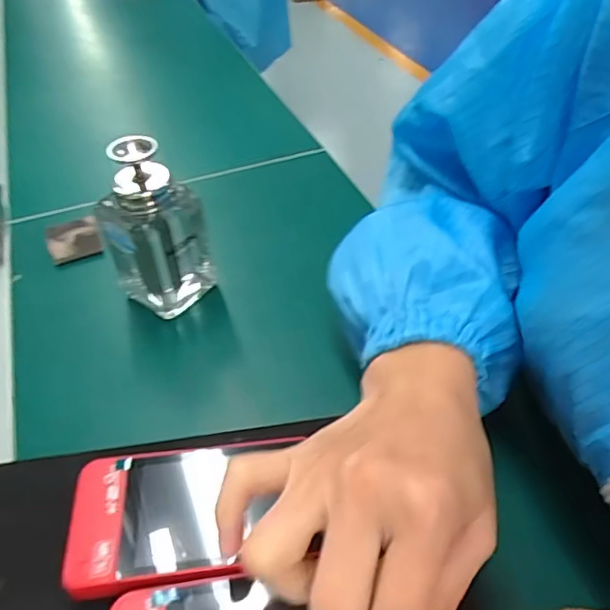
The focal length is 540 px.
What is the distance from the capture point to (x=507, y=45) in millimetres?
270

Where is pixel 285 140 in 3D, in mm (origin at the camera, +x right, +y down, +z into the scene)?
(-38, -315, 1045)

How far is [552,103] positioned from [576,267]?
8.4cm

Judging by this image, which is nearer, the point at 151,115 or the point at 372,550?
the point at 372,550

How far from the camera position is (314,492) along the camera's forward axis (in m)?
0.209

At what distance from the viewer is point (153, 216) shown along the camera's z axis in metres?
0.334

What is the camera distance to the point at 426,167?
34.1 centimetres

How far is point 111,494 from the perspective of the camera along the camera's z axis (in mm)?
263

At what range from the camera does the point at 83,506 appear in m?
0.258

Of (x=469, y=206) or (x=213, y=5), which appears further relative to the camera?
(x=213, y=5)

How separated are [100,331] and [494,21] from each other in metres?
0.317

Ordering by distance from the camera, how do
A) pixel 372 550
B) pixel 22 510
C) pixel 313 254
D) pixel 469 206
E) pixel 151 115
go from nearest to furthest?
pixel 372 550
pixel 22 510
pixel 469 206
pixel 313 254
pixel 151 115

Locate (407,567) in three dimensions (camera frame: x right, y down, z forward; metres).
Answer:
(0.035, 0.090, 0.187)

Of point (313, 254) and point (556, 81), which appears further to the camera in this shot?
point (313, 254)

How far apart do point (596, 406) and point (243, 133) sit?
0.913 metres

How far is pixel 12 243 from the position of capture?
1.423 feet

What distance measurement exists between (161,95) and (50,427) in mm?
731

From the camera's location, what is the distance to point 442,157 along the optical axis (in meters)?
0.327

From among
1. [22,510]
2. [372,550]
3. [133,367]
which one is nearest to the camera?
[372,550]

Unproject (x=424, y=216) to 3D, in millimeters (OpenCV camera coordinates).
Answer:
(66, -49, 301)

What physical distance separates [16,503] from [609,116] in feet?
1.100

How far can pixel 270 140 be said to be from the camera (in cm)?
104.1

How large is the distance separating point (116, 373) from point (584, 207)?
0.973 feet
